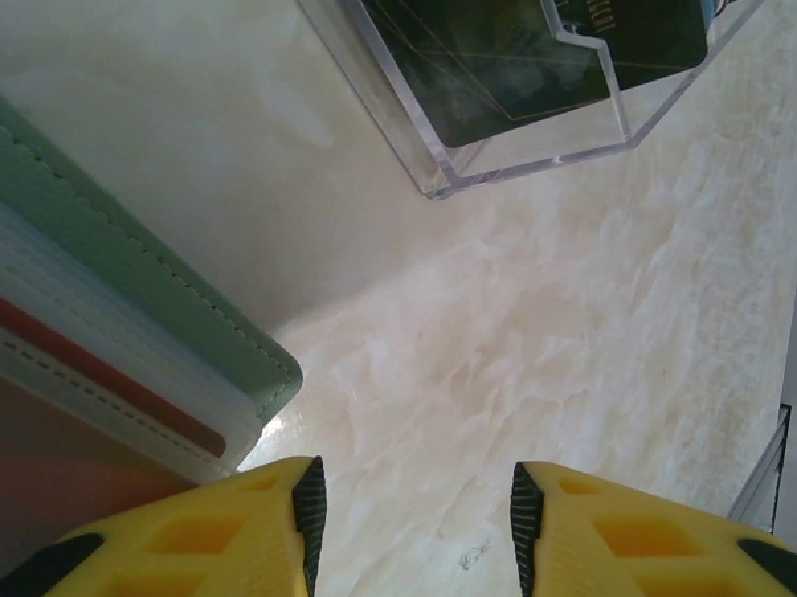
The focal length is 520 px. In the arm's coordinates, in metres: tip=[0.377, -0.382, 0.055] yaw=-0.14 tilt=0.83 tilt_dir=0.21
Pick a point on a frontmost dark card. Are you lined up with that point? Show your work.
Frontmost dark card: at (466, 35)
Spot straight below the gripper: (308, 423)
Gap right in the picture ≈ 0.021 m
Gap up in the picture ≈ 0.081 m
Picture right, in the arm's axes = (cos(yaw), sin(yaw)) = (cos(-0.14), sin(-0.14)) = (0.990, -0.140)
Picture up, in the arm's axes = (-sin(yaw), cos(yaw)) = (0.140, 0.990)
Move = gap right * picture right + gap up * picture up = 0.021 * (0.990, -0.140) + 0.081 * (0.140, 0.990) = (0.032, 0.077) m
New position = tip + move = (0.377, -0.382) + (0.032, 0.077) = (0.409, -0.305) m
Distance to move = sqrt(0.032^2 + 0.077^2) = 0.083 m
Lined up (within 0.02 m)? 0.083 >= 0.02, so no
